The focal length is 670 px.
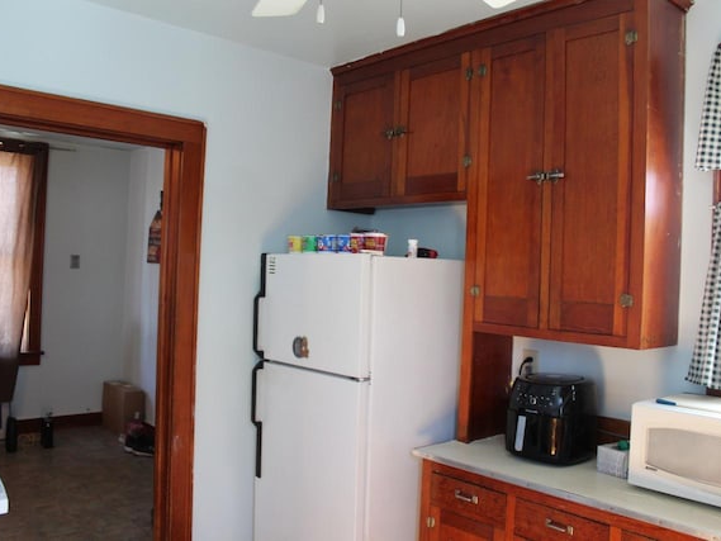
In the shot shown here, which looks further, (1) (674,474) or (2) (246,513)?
(2) (246,513)

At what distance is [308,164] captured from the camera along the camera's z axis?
3.32m

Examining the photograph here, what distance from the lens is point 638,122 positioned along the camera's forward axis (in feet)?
7.14

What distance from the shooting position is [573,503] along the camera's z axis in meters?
2.07

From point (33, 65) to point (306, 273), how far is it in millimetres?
1289

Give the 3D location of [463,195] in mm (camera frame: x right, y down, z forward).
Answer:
(422, -307, 2744)

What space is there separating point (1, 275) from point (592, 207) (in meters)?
4.55

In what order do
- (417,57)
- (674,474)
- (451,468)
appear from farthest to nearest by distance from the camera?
(417,57) > (451,468) > (674,474)

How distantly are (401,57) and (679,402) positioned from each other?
72.9 inches

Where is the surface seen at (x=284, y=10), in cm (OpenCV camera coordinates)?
(-19, -67, 172)

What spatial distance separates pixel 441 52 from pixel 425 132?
34cm

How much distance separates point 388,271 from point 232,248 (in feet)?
2.68

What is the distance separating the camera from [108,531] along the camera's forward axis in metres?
3.68

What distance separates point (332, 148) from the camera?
339 cm

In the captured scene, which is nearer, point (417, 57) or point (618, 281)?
point (618, 281)

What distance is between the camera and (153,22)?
110 inches

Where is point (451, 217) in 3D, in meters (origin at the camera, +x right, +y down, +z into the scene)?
(0.43, -0.25, 3.15)

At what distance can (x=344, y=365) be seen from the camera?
2609mm

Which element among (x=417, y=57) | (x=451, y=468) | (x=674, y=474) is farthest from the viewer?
(x=417, y=57)

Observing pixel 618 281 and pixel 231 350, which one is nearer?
pixel 618 281

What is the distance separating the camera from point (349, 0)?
8.31 ft

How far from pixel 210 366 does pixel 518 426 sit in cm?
136

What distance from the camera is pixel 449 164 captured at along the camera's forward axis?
110 inches
